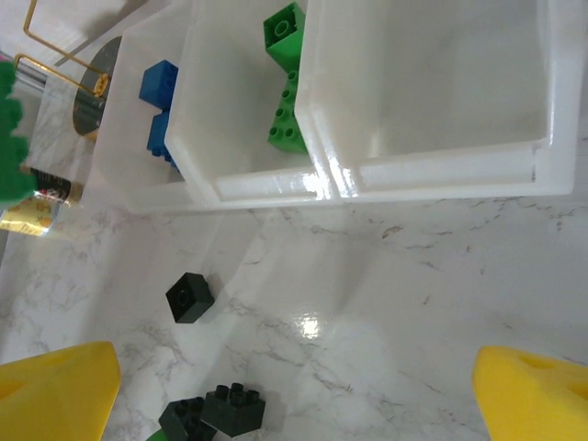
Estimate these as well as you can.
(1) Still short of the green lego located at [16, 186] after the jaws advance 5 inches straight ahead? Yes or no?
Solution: No.
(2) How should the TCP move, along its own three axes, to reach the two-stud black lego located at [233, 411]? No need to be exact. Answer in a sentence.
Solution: In the end effector's own frame, reaching the two-stud black lego located at [233, 411] takes a move of 4 centimeters left, 14 centimeters down and 10 centimeters forward.
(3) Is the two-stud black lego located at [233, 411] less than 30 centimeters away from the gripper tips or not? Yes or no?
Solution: Yes.
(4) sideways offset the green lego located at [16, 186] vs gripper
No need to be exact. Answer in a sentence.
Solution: The left-right offset of the green lego located at [16, 186] with respect to the end effector is 11 centimeters left.
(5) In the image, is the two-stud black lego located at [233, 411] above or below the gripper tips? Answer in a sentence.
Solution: In the image, the two-stud black lego located at [233, 411] is below the gripper tips.
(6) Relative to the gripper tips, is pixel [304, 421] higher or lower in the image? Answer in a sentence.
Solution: Pixel [304, 421] is lower in the image.
